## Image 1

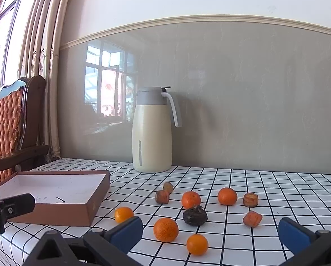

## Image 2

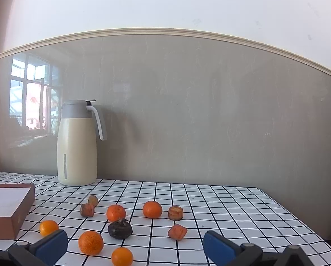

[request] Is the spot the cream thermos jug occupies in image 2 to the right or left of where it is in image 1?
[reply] left
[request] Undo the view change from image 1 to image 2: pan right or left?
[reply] left
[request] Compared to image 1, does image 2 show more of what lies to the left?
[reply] no
